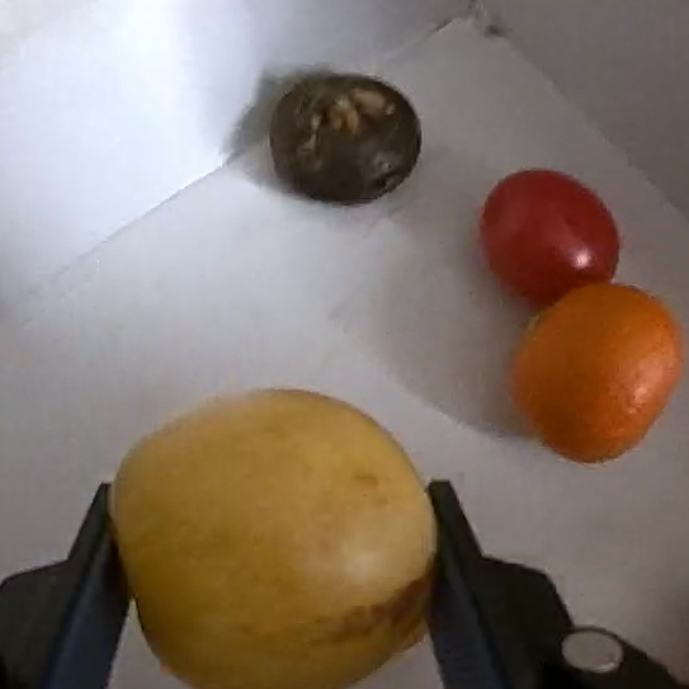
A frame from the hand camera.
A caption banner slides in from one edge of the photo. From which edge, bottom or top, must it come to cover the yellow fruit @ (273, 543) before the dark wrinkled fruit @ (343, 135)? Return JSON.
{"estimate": "bottom"}
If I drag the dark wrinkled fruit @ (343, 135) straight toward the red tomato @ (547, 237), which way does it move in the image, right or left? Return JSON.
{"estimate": "right"}
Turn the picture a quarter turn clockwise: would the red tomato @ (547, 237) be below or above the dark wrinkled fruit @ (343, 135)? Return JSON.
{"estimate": "below"}
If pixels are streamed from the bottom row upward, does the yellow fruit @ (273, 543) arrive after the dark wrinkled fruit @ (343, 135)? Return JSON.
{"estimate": "no"}
